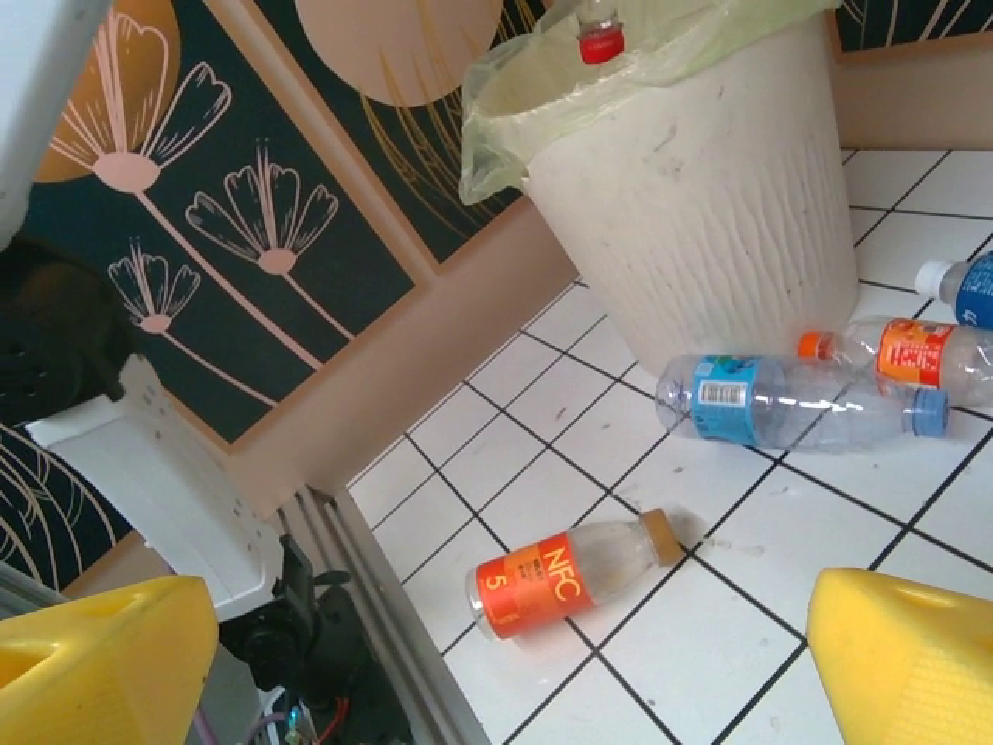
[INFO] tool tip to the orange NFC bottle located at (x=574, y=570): 0.359 m
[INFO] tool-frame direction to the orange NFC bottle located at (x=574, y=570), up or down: down
